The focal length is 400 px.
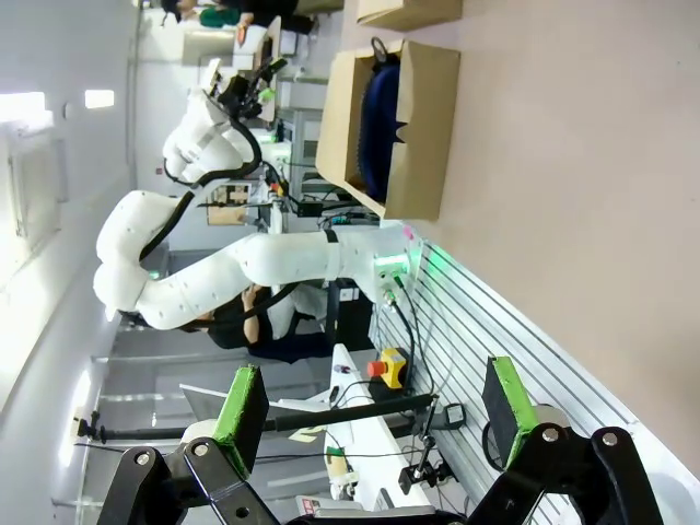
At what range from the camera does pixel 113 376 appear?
356.9 centimetres

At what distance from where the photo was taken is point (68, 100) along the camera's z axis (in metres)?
2.63

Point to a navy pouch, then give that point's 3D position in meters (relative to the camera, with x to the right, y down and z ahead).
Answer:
[378, 111], at (0.041, -0.230, 0.540)

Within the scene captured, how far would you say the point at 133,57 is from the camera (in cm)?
412.0

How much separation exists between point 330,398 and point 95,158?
149.01 inches

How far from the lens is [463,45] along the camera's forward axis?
458mm

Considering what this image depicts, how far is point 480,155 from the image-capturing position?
0.46 metres

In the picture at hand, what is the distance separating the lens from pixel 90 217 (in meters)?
3.42

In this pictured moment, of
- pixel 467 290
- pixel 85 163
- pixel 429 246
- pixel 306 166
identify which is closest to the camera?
pixel 467 290

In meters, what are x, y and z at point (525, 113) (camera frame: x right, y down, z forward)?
(0.186, -0.168, 0.373)

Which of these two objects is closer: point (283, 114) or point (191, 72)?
point (283, 114)

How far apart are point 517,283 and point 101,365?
4263 mm

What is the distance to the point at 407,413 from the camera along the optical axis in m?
0.96

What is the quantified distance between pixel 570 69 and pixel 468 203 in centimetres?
22.2

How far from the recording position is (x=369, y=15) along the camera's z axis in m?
0.52

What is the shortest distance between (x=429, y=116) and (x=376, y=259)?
0.45 metres

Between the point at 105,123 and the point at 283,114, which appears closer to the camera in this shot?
the point at 283,114

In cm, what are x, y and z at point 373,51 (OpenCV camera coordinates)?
(3.5, -32.5, 52.9)
